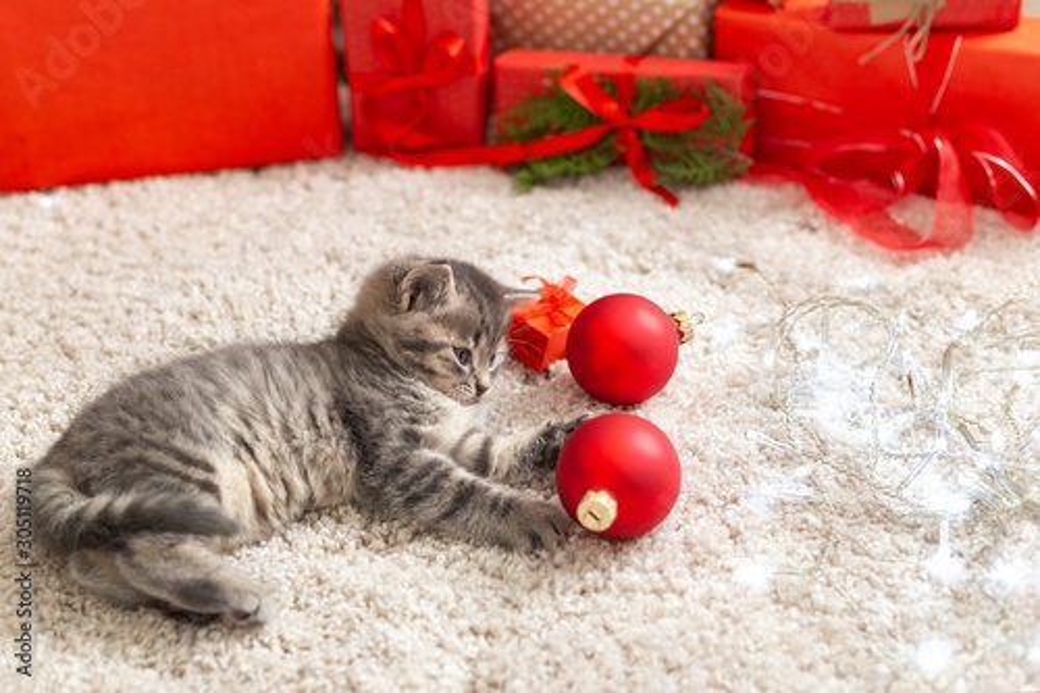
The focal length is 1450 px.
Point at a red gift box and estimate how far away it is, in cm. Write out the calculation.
Location: (618, 109)
Edge pixels: (496, 86), (751, 117)
Apparent size = sqrt((751 - 496)^2 + (117 - 86)^2) = 257 px
True size: about 17.0 cm
Distance from the camera = focal length * true size / apparent size = 1450 * 17.0 / 257 = 95.9 cm
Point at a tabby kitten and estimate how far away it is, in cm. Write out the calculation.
Location: (300, 448)
Edge pixels: (38, 527), (583, 419)
Apparent size = sqrt((583 - 38)^2 + (527 - 419)^2) = 556 px
True size: about 27.4 cm
Distance from the camera = focal length * true size / apparent size = 1450 * 27.4 / 556 = 71.5 cm
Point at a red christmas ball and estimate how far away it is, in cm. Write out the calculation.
Location: (618, 475)
Edge pixels: (570, 435), (666, 515)
Apparent size = sqrt((666 - 570)^2 + (515 - 435)^2) = 125 px
True size: about 5.8 cm
Distance from the camera = focal length * true size / apparent size = 1450 * 5.8 / 125 = 67.3 cm
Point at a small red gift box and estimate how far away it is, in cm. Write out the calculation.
Location: (543, 325)
Edge pixels: (525, 365), (566, 277)
Apparent size = sqrt((566 - 525)^2 + (365 - 277)^2) = 97 px
True size: about 5.4 cm
Distance from the camera = focal length * true size / apparent size = 1450 * 5.4 / 97 = 80.7 cm
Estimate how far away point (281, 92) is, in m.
0.97
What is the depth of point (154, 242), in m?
0.92
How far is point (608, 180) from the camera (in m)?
0.99
